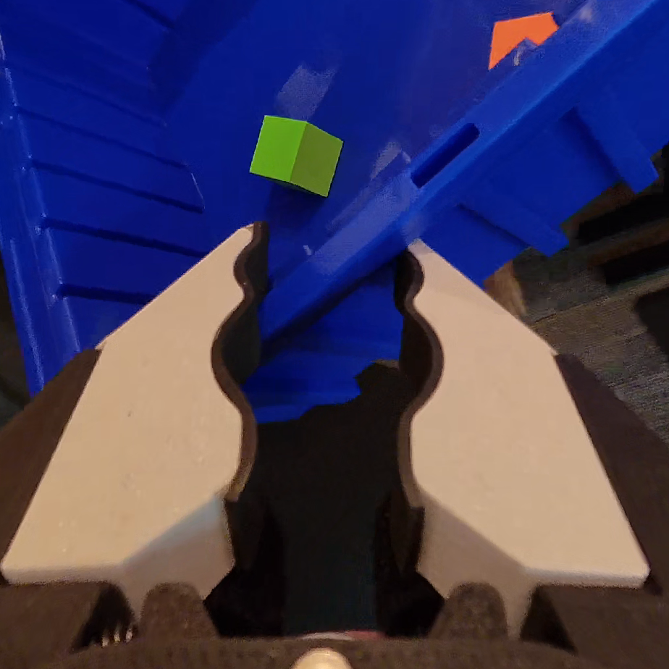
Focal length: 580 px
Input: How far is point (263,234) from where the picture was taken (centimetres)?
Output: 12.5 centimetres.
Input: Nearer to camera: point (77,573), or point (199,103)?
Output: Point (77,573).
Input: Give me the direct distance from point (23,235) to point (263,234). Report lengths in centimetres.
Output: 13.7 centimetres.
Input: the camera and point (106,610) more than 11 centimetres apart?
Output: No.
